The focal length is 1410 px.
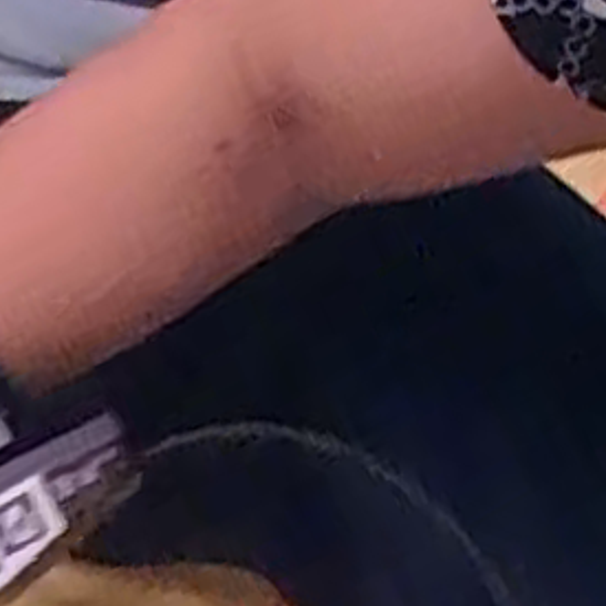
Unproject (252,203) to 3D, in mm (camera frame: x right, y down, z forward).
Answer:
(-14, -27, 378)

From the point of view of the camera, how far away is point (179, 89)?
1.212 feet

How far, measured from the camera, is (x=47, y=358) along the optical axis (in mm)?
381

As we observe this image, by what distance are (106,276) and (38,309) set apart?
2.0 cm

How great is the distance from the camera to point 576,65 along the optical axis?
1.000 feet

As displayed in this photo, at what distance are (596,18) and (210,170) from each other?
0.388 ft

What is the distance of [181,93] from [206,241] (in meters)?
0.040

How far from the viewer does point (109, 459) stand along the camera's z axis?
1.259 feet

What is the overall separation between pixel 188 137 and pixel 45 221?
4.4 cm

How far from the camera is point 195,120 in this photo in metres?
0.369

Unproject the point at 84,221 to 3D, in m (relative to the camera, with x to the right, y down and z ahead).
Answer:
(-0.057, -0.021, 0.369)

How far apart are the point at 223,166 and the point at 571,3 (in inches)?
4.42

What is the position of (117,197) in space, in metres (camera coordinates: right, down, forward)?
(-0.049, -0.028, 0.370)

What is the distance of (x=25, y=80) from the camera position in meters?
0.734

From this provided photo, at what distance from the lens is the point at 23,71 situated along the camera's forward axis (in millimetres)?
735

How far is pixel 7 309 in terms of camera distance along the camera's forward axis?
0.369 meters

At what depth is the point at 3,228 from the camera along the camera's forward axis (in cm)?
37.0
